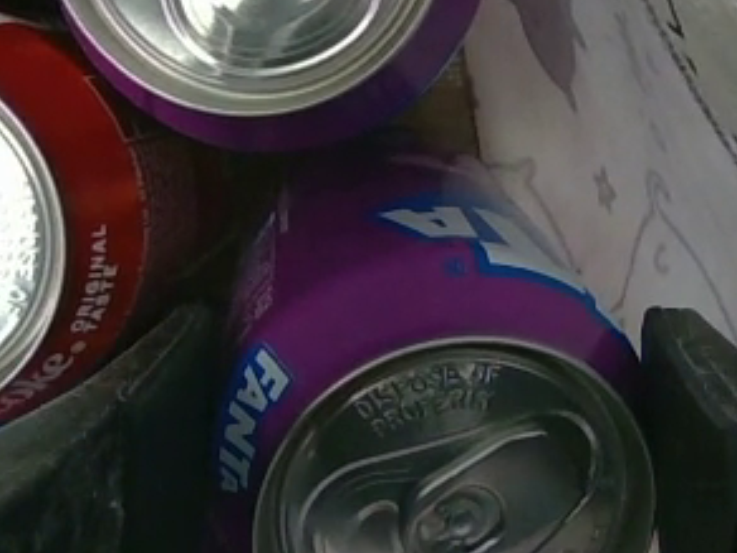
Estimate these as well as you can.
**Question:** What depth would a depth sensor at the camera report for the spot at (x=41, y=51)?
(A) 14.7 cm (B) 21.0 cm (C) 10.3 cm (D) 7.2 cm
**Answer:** (A) 14.7 cm

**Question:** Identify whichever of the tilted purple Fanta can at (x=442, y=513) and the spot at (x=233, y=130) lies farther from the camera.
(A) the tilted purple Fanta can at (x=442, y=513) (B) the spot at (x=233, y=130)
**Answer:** (B) the spot at (x=233, y=130)

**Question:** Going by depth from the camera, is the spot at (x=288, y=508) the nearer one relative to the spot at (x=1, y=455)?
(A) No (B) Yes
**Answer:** (A) No

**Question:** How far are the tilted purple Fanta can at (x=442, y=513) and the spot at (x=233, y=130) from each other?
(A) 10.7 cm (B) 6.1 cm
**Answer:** (B) 6.1 cm

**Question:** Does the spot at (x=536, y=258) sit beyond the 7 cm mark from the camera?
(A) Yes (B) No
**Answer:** (A) Yes

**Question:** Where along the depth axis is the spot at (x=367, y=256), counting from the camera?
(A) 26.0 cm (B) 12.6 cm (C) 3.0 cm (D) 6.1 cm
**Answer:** (B) 12.6 cm

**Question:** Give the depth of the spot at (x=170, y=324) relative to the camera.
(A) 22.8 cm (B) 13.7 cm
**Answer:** (B) 13.7 cm

